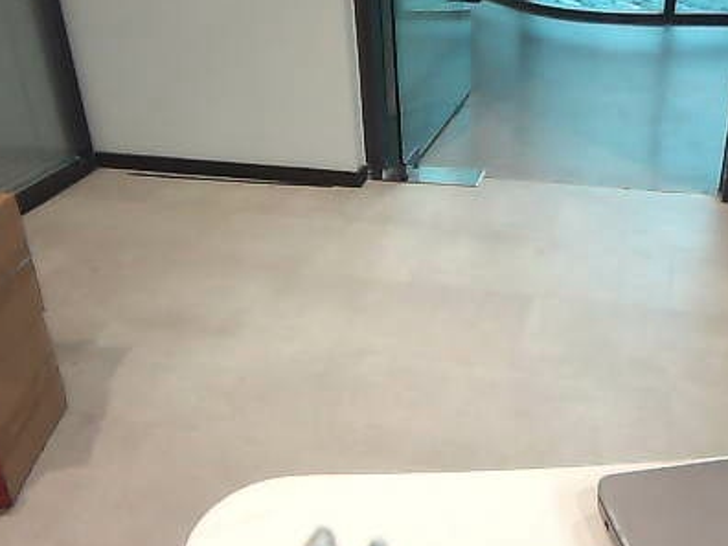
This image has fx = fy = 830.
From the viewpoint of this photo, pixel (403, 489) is 45 cm away.
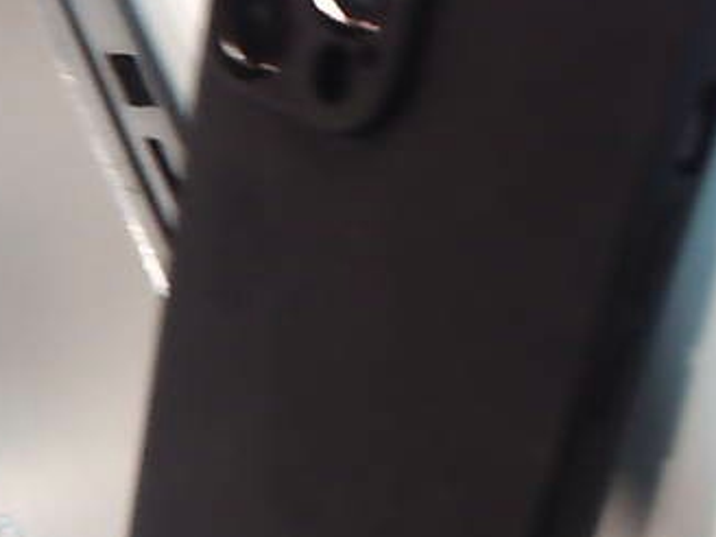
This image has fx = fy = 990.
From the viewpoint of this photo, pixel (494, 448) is 11 cm away.
